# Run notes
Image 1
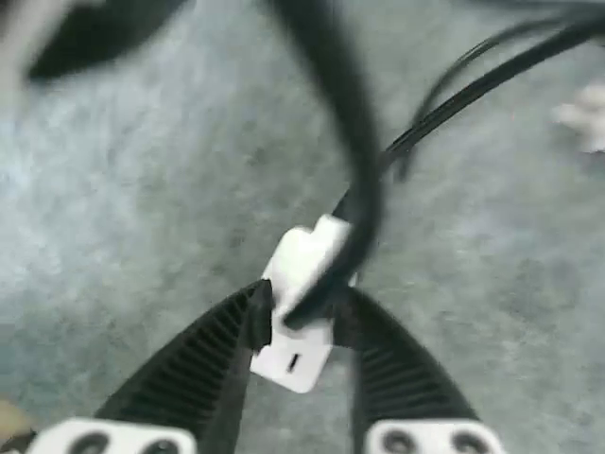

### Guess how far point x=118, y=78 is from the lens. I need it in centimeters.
14.5 centimetres.

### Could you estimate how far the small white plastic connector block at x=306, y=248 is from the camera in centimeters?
14.3 centimetres.

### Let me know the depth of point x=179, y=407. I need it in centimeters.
8.1 centimetres.

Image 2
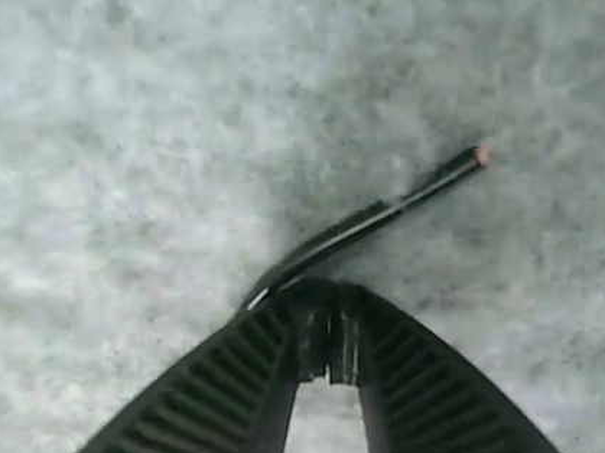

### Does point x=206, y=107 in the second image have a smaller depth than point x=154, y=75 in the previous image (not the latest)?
Yep.

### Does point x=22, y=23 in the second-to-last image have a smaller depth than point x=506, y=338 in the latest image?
Nope.

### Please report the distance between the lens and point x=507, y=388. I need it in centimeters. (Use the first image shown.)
15.0 centimetres.

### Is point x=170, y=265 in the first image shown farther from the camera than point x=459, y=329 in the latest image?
Yep.

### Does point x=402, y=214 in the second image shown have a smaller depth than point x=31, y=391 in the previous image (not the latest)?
Yep.

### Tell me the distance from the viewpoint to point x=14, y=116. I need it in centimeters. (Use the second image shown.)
10.4 centimetres.

